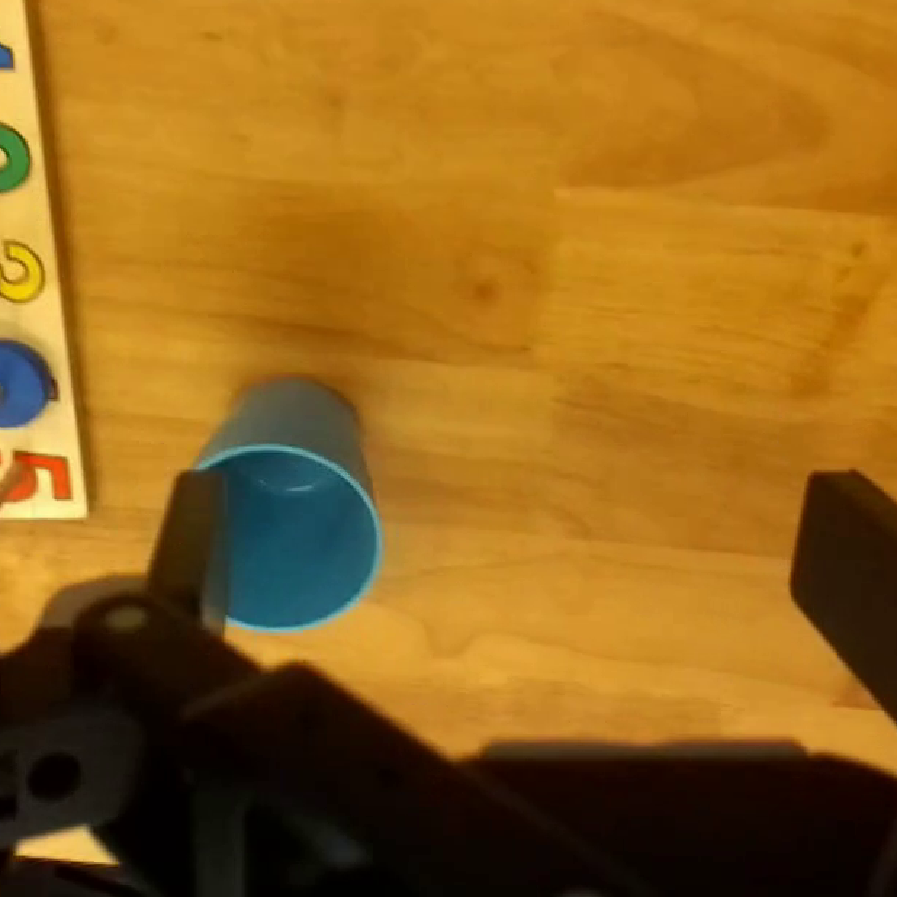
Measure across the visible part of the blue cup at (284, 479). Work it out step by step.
Physical span ≈ 9.4 cm
Endpoints: (265, 384), (314, 624)
Apparent span = √((314 − 265)² + (624 − 384)²) = 245 px
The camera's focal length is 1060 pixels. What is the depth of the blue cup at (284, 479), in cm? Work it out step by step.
Depth = focal length × physical span / apparent span = 1060 × 9.4 / 245 = 40.7 cm
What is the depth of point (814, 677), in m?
0.478
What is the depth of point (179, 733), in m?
0.096
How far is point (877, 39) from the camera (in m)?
0.368
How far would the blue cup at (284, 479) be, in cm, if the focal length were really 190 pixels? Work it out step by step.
Depth = focal length × physical span / apparent span = 190 × 9.4 / 245 = 7.3 cm
